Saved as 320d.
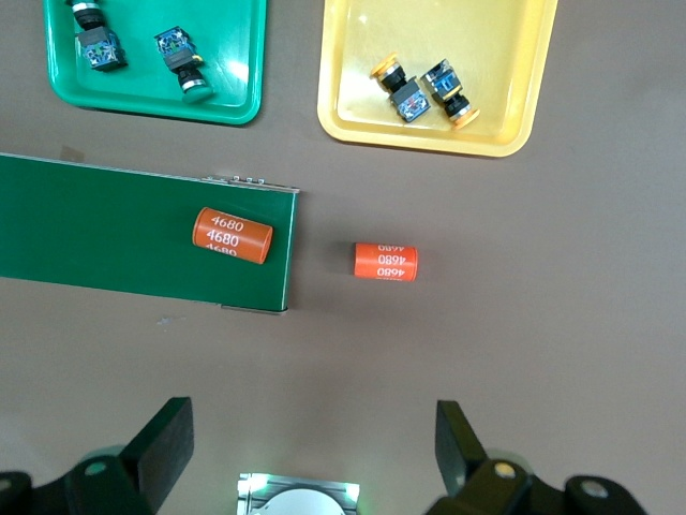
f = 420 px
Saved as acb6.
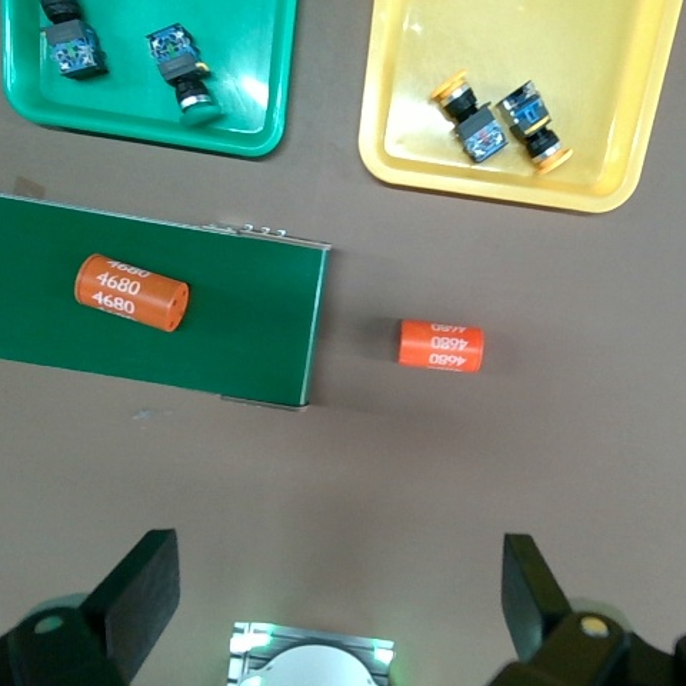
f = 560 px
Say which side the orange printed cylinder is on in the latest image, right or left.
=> Left.
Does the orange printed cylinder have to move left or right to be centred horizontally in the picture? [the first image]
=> Right.
